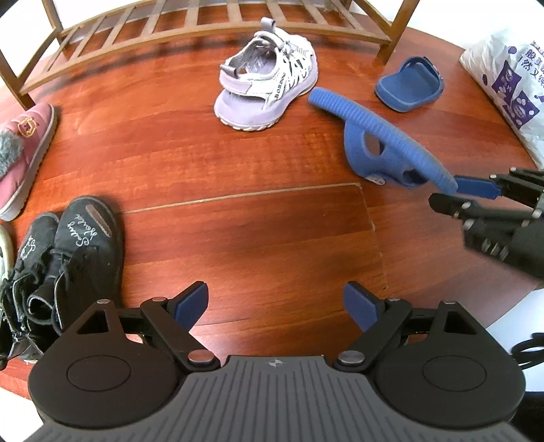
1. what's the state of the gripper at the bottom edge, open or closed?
It's open, with a wide gap between its two black jaws.
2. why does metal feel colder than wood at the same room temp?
Metal conducts heat away from your skin faster than wood does.
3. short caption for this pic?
Robot hand among scattered footwear
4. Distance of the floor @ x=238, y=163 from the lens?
27.1 centimeters
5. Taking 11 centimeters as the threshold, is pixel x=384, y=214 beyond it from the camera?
yep
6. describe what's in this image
A robot's wrist camera looks down at a reddish-brown wood surface with several shoes, blue slippers and a slatted wooden rack, while a black robotic hand reaches in from the right.
